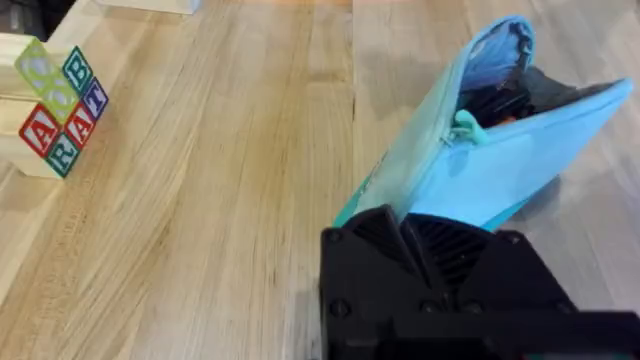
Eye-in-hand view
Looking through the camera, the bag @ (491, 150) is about 0.199 m away.
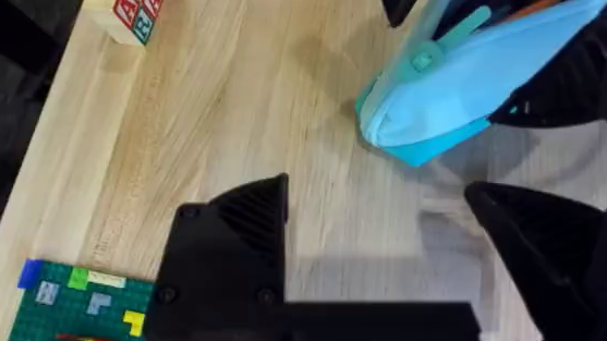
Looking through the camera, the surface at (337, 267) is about 0.306 m away.
